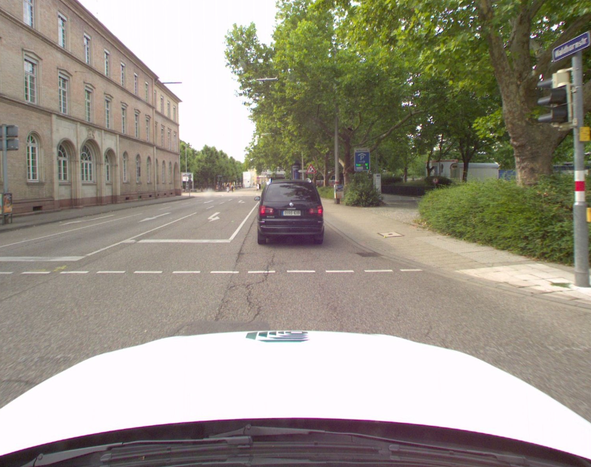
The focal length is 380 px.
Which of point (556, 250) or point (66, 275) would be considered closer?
point (66, 275)

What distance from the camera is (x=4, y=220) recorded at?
50.1 ft

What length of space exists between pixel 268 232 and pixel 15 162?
54.6 ft

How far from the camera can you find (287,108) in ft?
77.6

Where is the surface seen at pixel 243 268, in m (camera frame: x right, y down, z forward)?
(-1.04, 0.63, 7.43)

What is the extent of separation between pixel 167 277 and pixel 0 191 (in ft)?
53.0

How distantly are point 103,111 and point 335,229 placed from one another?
23643mm

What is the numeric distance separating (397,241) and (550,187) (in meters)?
3.60

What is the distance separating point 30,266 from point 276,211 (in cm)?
533

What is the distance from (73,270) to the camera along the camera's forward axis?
23.4ft

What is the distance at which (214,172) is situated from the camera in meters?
76.3

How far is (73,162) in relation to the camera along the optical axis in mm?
23830

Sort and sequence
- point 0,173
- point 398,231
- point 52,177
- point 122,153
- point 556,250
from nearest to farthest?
point 556,250 < point 398,231 < point 0,173 < point 52,177 < point 122,153

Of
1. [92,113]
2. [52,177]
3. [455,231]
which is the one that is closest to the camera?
[455,231]

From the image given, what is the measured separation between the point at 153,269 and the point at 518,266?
6691mm

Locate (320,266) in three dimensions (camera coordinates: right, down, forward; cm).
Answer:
(45, 61, 761)

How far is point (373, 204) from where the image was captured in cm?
2336

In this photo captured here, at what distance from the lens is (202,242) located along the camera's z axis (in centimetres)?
1061

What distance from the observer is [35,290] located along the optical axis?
5.80 metres

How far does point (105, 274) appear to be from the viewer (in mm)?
6762

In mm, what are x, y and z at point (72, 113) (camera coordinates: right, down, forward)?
(-14678, -7752, 23232)

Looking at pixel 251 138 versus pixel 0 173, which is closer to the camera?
pixel 0 173

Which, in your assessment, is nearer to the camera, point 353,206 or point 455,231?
point 455,231
